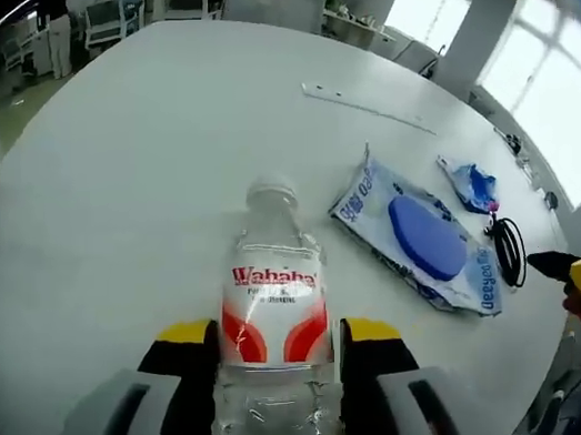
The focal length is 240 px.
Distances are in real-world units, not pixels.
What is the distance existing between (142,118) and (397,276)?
0.994 ft

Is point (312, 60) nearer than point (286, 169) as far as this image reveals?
No

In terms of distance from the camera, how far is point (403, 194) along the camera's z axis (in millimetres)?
229

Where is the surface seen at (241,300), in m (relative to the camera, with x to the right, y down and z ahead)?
(-0.020, 0.035, 0.092)

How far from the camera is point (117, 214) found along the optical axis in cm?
14.4

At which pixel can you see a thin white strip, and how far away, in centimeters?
(368,108), 34.5 centimeters

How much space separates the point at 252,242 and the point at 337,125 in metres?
0.229

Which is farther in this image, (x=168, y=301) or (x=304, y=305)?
(x=168, y=301)

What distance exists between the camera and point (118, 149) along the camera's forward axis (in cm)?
17.6

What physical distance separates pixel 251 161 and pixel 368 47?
133.66 inches

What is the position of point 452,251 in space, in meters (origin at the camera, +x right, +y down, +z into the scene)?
(0.167, 0.034, 0.197)

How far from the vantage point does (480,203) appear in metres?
0.288

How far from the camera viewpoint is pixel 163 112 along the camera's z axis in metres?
0.220

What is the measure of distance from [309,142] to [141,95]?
22.9cm

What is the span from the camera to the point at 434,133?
0.392 meters

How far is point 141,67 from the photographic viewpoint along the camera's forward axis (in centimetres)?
28.0

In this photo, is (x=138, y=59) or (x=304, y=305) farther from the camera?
(x=138, y=59)

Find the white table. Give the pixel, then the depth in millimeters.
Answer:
[117, 176], 161 millimeters

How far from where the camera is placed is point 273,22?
0.762 m

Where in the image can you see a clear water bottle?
(274,322)
